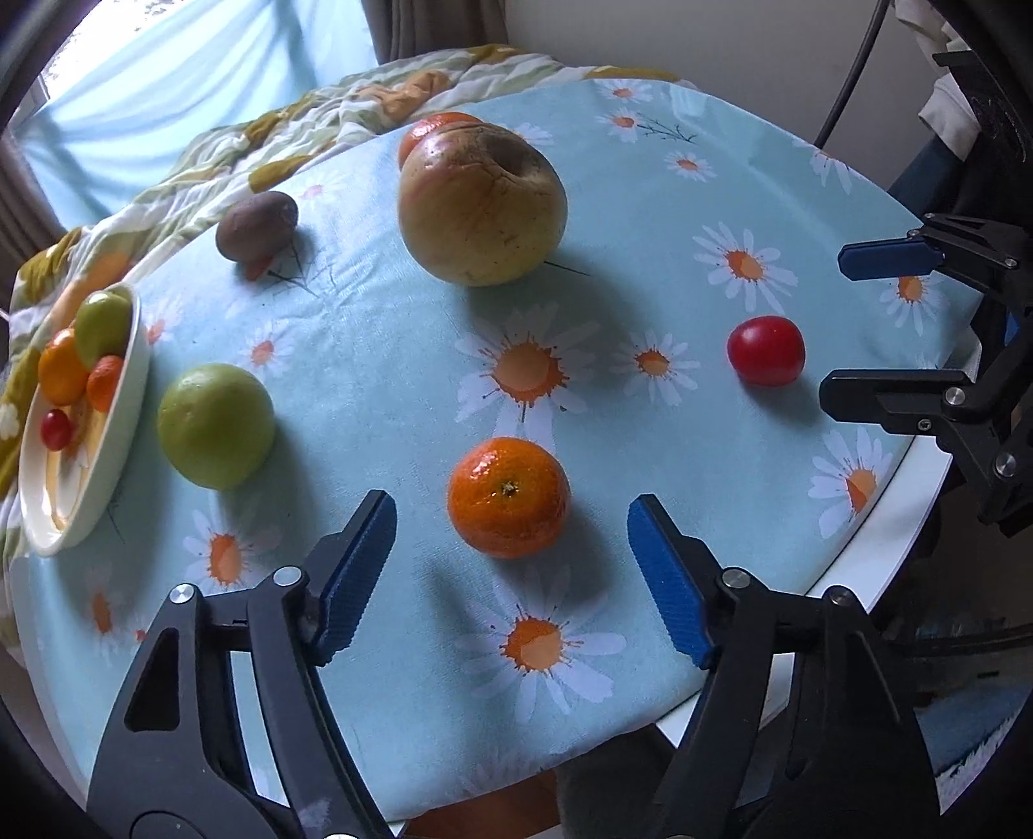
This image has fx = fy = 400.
Suppose a tracker confused the two and placed the green fruit near x=217, y=421 at the tomato near x=766, y=348's location. In the image, is its error toward the right or left?
Answer:
Right.
Of the two ends of the x-interval covering the green fruit near x=217, y=421 and the tomato near x=766, y=348, which, right or left, is set by the tomato near x=766, y=348?
Answer:
Right.
